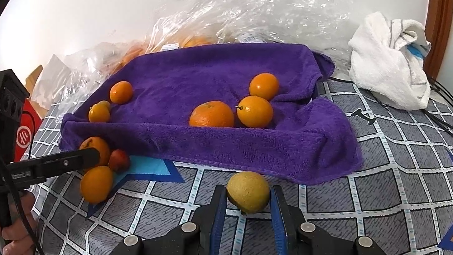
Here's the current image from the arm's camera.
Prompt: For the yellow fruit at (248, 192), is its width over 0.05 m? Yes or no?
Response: No.

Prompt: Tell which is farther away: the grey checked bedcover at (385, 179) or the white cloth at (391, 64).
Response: The white cloth is the farther one.

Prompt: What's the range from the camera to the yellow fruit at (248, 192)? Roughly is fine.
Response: Estimated at 0.11 m.

